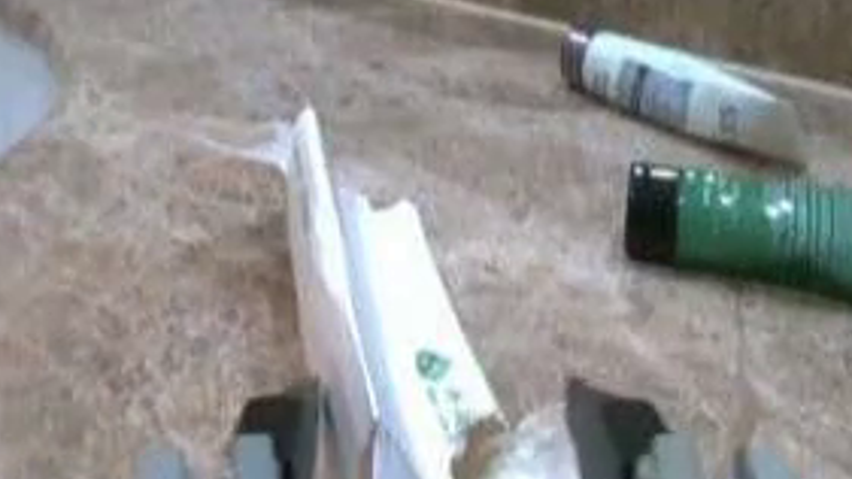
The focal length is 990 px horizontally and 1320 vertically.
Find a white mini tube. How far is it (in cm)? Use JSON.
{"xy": [668, 89], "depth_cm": 42.1}
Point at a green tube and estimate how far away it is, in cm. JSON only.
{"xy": [850, 244], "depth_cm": 32.1}
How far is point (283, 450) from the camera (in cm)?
15.5
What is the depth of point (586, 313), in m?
0.316
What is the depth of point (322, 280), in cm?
24.5
